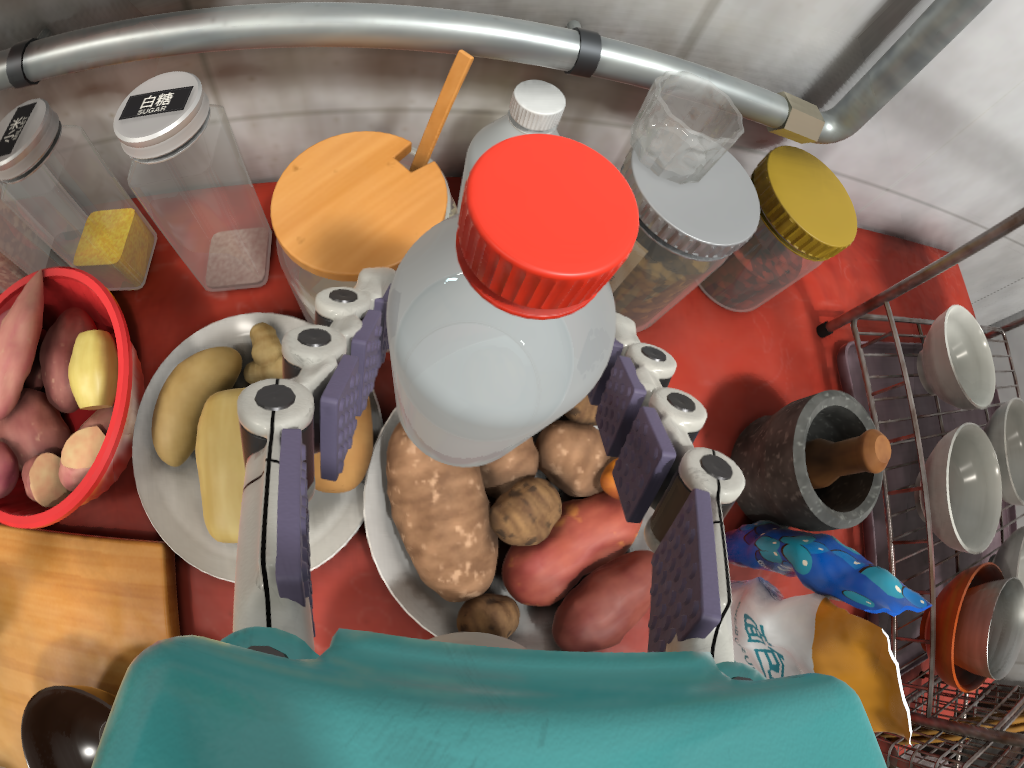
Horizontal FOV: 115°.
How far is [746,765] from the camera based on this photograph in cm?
3.5

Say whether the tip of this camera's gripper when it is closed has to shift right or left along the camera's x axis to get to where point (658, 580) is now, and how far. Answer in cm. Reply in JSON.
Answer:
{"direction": "right", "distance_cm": 3.4}

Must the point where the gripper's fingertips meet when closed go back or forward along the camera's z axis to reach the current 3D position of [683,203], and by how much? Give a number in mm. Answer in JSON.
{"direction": "forward", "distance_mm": 101}

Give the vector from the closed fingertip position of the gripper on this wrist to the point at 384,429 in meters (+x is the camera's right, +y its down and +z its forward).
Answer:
(-0.070, 0.038, 0.146)

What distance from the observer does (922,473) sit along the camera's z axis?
302 mm

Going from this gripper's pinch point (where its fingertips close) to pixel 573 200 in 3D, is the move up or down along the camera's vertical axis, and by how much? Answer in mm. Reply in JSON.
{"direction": "up", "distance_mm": 22}

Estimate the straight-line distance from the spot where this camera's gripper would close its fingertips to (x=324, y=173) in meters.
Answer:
0.167

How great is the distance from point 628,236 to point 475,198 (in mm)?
28

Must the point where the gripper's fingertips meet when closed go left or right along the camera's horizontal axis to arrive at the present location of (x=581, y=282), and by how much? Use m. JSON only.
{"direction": "right", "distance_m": 0.017}

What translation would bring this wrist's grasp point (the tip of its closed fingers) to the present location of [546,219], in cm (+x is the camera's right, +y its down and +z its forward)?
(1.1, -1.7, -6.3)

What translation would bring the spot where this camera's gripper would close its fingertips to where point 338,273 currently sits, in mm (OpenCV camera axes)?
(-78, -42, 82)

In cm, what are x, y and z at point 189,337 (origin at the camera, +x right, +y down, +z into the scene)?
(-21.5, -3.1, 29.4)

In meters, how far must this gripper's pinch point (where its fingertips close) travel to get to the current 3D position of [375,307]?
0.036

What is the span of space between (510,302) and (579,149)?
33mm

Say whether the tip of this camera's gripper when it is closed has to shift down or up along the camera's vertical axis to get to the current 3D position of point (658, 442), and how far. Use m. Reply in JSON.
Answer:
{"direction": "down", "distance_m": 0.024}

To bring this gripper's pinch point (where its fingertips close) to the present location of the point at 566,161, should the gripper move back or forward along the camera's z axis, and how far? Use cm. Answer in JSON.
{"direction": "back", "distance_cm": 5.9}

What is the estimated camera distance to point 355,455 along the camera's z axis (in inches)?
10.73

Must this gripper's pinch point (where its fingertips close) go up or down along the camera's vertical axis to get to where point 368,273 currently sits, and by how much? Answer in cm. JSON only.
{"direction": "up", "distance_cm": 2.1}

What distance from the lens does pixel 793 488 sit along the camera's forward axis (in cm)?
28.8

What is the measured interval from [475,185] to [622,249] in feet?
0.093
